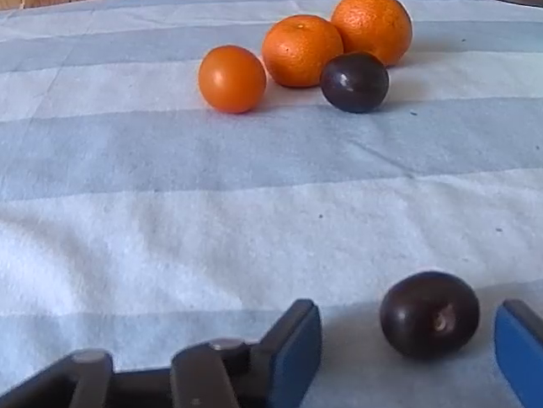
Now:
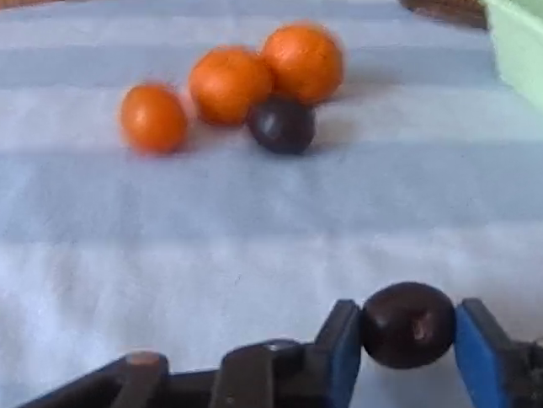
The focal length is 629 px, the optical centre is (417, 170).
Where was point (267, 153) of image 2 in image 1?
[340, 112]
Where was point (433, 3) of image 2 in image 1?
out of view
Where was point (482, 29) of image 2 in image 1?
[538, 2]
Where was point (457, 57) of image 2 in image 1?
[516, 28]
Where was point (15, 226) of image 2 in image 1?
[97, 180]
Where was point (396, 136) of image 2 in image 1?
[464, 95]
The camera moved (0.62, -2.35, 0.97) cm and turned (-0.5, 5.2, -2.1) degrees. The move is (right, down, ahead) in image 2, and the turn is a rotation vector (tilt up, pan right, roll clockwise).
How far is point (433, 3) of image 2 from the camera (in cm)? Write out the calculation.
In image 1: out of view, so can't triangulate
Depth ≈ 50.5 cm
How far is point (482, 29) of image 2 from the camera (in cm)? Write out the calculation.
In image 1: (538, 2)
Lens distortion: too large to triangulate
Depth ≈ 48.4 cm
